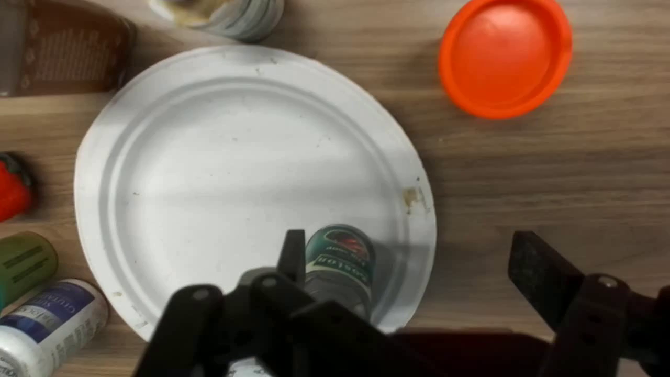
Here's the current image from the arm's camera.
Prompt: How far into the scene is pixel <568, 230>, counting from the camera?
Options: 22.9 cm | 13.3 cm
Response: 22.9 cm

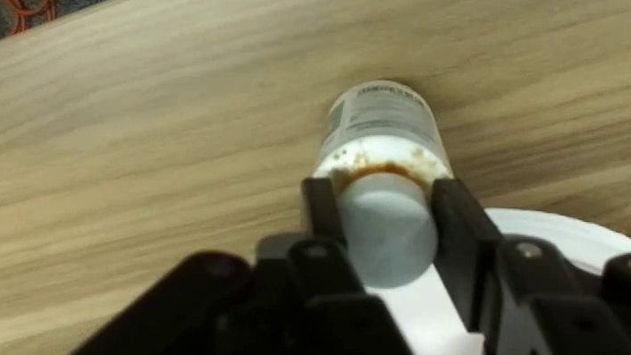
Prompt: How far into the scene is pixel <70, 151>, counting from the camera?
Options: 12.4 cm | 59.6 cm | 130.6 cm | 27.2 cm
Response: 27.2 cm

